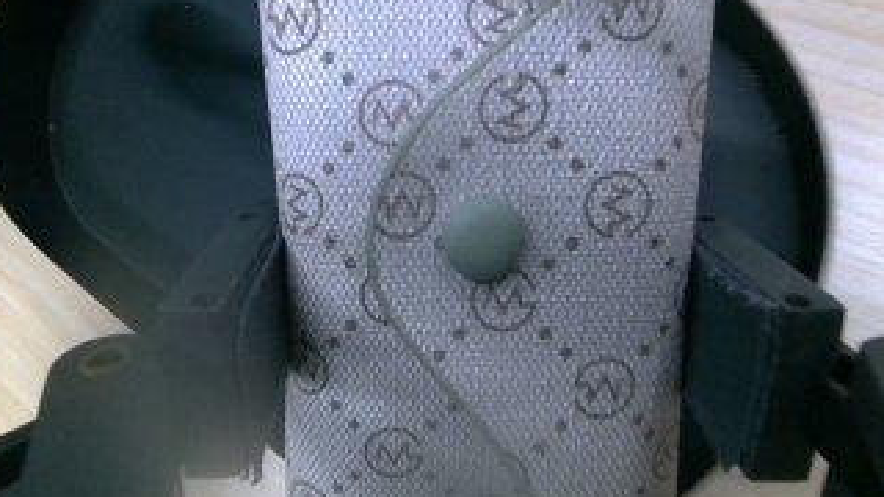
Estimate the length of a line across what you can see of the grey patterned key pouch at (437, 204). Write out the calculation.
True size ~ 5.4 cm
Opposite edges: (280, 204), (694, 204)
Size in the image = 694 - 280 = 414 px
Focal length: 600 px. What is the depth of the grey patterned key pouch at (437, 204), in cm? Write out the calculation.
Depth = focal length * true size / size in the image = 600 * 5.4 / 414 = 7.8 cm
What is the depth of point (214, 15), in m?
0.220
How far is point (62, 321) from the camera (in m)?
0.238
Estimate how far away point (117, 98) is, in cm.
24.0
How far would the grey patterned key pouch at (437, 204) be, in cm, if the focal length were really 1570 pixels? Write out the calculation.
Depth = focal length * true size / size in the image = 1570 * 5.4 / 414 = 20.5 cm
